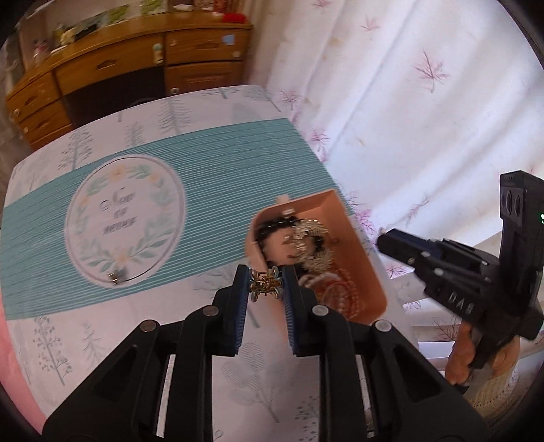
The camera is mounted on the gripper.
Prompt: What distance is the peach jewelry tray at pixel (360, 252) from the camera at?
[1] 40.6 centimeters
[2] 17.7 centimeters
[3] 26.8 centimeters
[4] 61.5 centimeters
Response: 3

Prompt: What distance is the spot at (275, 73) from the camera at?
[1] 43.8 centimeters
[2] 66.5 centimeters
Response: 2

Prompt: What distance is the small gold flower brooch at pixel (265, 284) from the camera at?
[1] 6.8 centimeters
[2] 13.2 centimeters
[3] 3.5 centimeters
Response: 2

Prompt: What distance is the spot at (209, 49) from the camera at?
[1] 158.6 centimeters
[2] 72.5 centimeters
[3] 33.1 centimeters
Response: 2

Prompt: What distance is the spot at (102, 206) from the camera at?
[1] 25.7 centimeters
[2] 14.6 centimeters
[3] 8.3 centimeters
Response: 1

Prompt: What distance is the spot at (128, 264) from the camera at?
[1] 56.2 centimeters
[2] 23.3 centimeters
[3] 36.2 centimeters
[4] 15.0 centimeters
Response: 2

